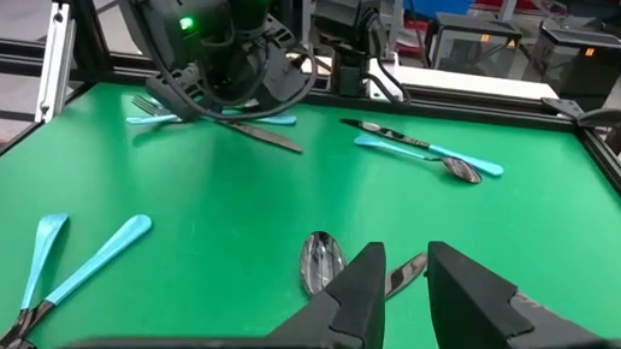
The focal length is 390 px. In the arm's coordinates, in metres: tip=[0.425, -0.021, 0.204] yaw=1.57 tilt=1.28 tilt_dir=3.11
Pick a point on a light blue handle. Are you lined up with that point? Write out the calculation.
Light blue handle: at (139, 224)
Going straight down, the gripper lands: below the image
Offset right in the image ≈ -0.209 m
Offset up in the image ≈ 0.190 m
Image right, in the arm's axes = (cos(yaw), sin(yaw)) = (cos(1.57), sin(1.57)) = (0.001, 1.000)
Image up, in the arm's axes = (-sin(yaw), cos(yaw)) = (-1.000, 0.001)
Move = offset right × image right + offset up × image up = -0.209 × (0.001, 1.000) + 0.190 × (-1.000, 0.001) = (-0.190, -0.209) m
New position = tip + move = (0.425, -0.021) + (-0.190, -0.209) = (0.235, -0.230) m
Length of the move = √((-0.190)² + (-0.209)²) = 0.282 m
Lined up (within 0.02 m)? 0.282 ≥ 0.02, so no
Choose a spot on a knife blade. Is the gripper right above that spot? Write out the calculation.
Knife blade: at (255, 132)
Going straight down, the gripper lands: below the image
Offset right in the image ≈ -0.142 m
Offset up in the image ≈ 0.366 m
Image right, in the arm's axes = (cos(yaw), sin(yaw)) = (cos(1.57), sin(1.57)) = (0.001, 1.000)
Image up, in the arm's axes = (-sin(yaw), cos(yaw)) = (-1.000, 0.001)
Move = offset right × image right + offset up × image up = -0.142 × (0.001, 1.000) + 0.366 × (-1.000, 0.001) = (-0.366, -0.142) m
New position = tip + move = (0.425, -0.021) + (-0.366, -0.142) = (0.059, -0.163) m
Length of the move = √((-0.366)² + (-0.142)²) = 0.393 m
Lined up (within 0.02 m)? 0.393 ≥ 0.02, so no
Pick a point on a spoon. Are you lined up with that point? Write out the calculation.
Spoon: at (461, 170)
Going straight down, the gripper lands: below the image
Offset right in the image ≈ 0.118 m
Offset up in the image ≈ 0.318 m
Image right, in the arm's axes = (cos(yaw), sin(yaw)) = (cos(1.57), sin(1.57)) = (0.001, 1.000)
Image up, in the arm's axes = (-sin(yaw), cos(yaw)) = (-1.000, 0.001)
Move = offset right × image right + offset up × image up = 0.118 × (0.001, 1.000) + 0.318 × (-1.000, 0.001) = (-0.318, 0.118) m
New position = tip + move = (0.425, -0.021) + (-0.318, 0.118) = (0.107, 0.097) m
Length of the move = √((-0.318)² + 0.118²) = 0.339 m
Lined up (within 0.02 m)? 0.339 ≥ 0.02, so no
